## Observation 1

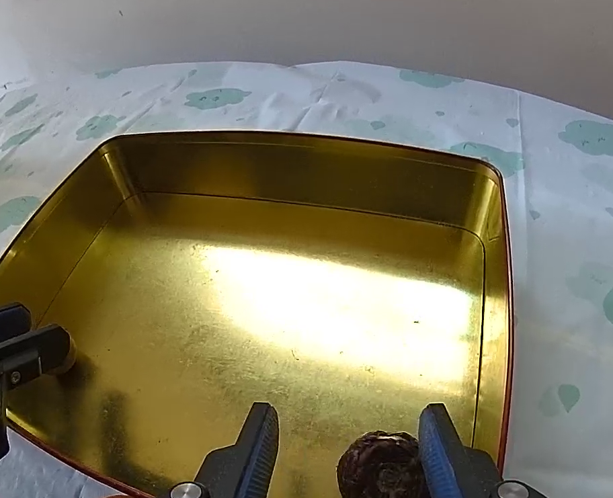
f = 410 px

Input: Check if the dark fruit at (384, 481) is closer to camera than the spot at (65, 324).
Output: Yes.
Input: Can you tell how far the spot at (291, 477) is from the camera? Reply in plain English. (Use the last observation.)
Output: Close to 14.0 cm.
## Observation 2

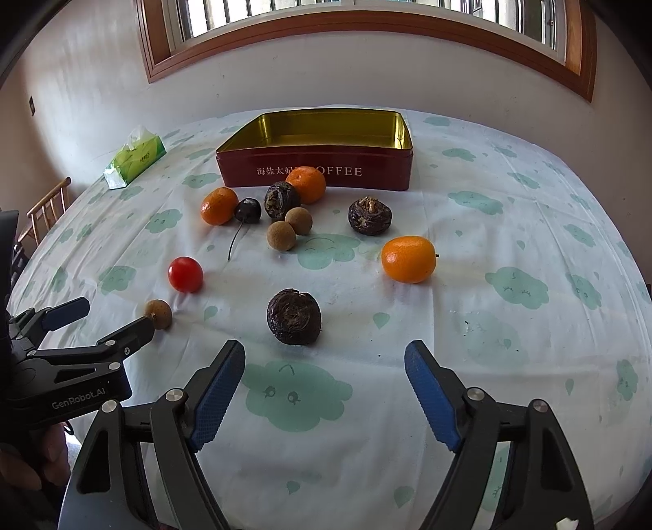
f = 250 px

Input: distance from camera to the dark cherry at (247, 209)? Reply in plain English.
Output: I'd say 22.8 cm.
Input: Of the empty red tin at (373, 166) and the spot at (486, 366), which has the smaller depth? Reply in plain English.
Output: Should be the spot at (486, 366).
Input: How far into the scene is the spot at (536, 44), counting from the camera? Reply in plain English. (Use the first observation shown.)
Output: The spot at (536, 44) sits about 39.0 cm away.
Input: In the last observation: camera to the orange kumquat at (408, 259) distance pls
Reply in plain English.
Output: Roughly 16.6 cm.
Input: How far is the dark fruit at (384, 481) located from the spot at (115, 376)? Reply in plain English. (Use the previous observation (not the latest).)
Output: About 13.5 cm, straight-line.
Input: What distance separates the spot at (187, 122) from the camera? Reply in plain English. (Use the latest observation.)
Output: I'd estimate 72.8 cm.
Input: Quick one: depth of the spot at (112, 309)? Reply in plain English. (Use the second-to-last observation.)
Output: It's roughly 20.8 cm from the lens.
